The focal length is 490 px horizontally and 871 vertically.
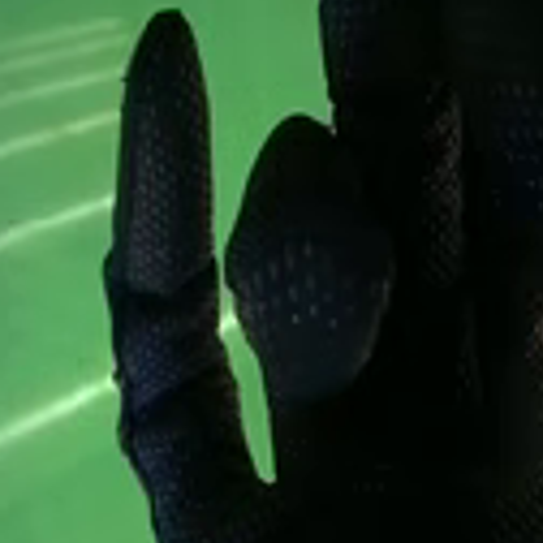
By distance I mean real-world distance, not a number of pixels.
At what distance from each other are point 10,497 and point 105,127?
0.347 meters

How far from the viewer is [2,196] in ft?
2.340

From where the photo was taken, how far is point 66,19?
69.1cm

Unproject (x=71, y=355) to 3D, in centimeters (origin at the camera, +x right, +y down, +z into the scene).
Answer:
(-28.9, 7.0, 77.9)

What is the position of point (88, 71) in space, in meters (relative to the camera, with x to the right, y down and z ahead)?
(-0.242, -0.152, 0.711)

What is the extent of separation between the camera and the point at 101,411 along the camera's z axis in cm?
80.7

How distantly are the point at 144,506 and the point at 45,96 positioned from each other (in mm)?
393

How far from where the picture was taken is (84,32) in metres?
0.700

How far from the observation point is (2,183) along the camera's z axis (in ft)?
2.330

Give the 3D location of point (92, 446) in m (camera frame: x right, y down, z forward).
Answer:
(-0.272, 0.153, 0.814)

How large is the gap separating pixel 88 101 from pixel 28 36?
0.079 m

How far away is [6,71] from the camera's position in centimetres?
68.5

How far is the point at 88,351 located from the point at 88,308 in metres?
0.039

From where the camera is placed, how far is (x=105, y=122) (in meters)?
0.727

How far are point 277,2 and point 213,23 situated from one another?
102 mm

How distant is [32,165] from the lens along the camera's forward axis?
71.4cm

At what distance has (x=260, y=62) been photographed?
77.7cm

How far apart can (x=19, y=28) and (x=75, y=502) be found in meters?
0.404
